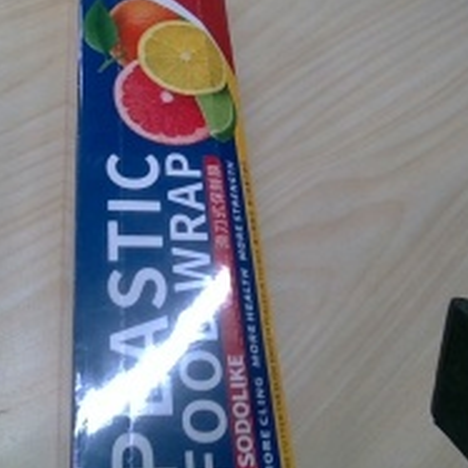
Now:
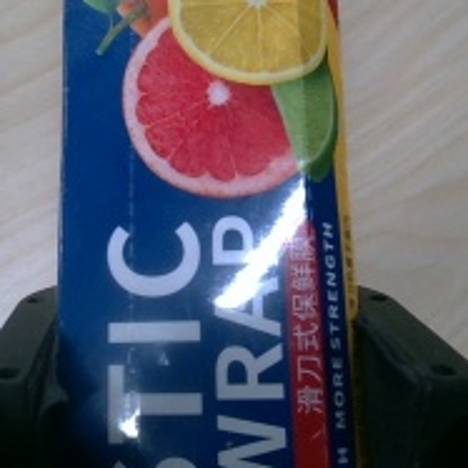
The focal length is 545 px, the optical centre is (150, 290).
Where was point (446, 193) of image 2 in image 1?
[293, 236]
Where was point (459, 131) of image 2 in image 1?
[296, 193]
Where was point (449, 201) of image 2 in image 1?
[296, 242]
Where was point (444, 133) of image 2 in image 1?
[285, 195]
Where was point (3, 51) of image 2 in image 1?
out of view
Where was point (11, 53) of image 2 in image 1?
out of view
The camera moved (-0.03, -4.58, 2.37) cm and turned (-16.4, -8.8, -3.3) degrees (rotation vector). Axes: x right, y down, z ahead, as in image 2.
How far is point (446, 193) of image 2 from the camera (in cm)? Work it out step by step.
In image 1: (293, 236)
Lens distortion: small
Corrected for the turn = (293, 236) rotated by (16.4, 8.8, 3.3) degrees = (410, 73)
Disparity in y = 73 - 193 = -120 px
Pixels from centre = 73 - 290 = -217 px
Depth = (focal length · move down - pixels from centre · move ahead) / disparity = (545 · (-4.58) - (-217) · 2.37) / (-120) = (-2496.1 - (-514.29)) / (-120) = -1981.81 / (-120) = 16.5 cm
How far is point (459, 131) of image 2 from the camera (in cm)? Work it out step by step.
In image 1: (296, 193)
Lens distortion: small
Corrected for the turn = (296, 193) rotated by (16.4, 8.8, 3.3) degrees = (423, 20)
Disparity in y = 20 - 131 = -111 px
Pixels from centre = 20 - 290 = -270 px
Depth = (focal length · move down - pixels from centre · move ahead) / disparity = (545 · (-4.58) - (-270) · 2.37) / (-111) = (-2496.1 - (-639.9)) / (-111) = -1856.2 / (-111) = 16.7 cm
